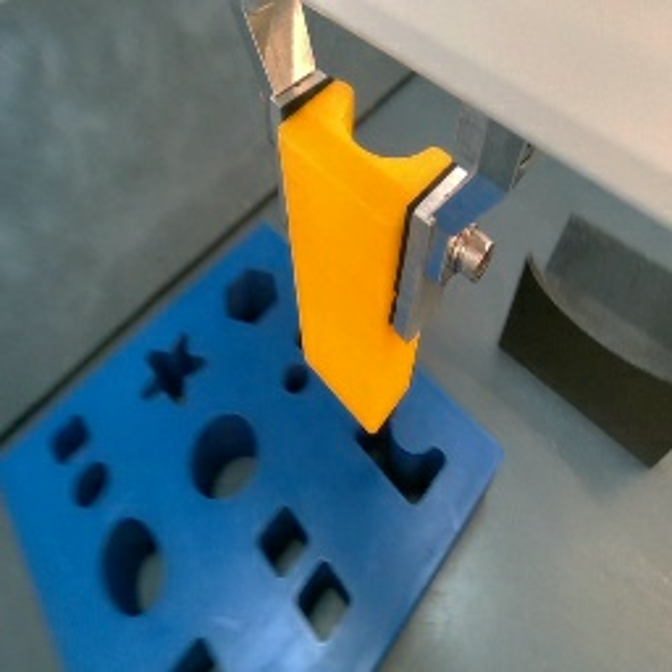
Could you estimate how far the spot at pixel 164,53 is from the camera in millimetres? Leave out the unit.
374
Does the spot at pixel 234,429 sit beyond the 200 mm mark from the camera?
yes
Find the depth of the spot at pixel 22,355. (in millimetres) Leave out the unit.
327
